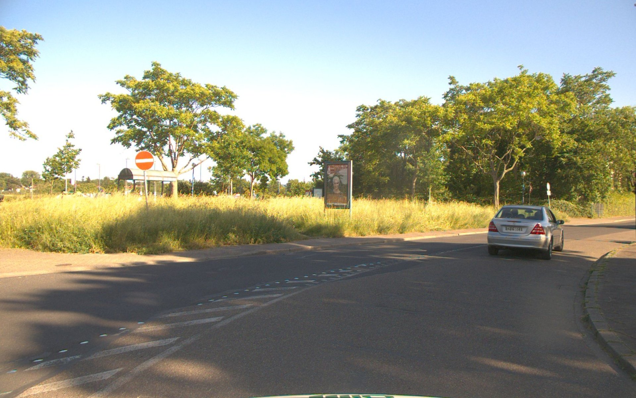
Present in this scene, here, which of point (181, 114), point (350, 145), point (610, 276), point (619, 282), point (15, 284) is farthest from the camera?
point (350, 145)

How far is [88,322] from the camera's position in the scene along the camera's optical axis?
6.37m

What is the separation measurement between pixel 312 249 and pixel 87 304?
9891 millimetres

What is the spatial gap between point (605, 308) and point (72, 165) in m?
36.5

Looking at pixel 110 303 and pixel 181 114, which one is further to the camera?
pixel 181 114

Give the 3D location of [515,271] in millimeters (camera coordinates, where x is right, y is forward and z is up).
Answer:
(4339, 12052, -1631)

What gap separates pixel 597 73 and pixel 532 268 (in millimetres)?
45011

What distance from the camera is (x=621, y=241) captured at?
20.9 m

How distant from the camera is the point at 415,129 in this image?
45.1 meters

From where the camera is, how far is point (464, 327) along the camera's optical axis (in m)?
6.69

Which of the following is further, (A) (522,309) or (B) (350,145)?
(B) (350,145)

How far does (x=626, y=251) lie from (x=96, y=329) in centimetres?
1569

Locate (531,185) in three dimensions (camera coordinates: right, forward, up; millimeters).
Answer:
(23080, 59265, 1052)

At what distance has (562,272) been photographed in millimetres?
12519

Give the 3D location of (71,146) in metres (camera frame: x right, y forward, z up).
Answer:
(-17.60, 37.32, 3.25)

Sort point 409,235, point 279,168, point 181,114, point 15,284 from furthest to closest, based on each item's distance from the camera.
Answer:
point 279,168, point 181,114, point 409,235, point 15,284

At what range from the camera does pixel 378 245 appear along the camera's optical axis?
60.3ft

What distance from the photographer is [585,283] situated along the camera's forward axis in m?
11.1

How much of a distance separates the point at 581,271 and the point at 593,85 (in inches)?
1683

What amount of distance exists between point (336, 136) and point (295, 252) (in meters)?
44.5

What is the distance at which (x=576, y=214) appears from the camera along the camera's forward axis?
164ft

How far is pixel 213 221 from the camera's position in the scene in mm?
16447

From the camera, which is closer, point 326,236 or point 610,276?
point 610,276
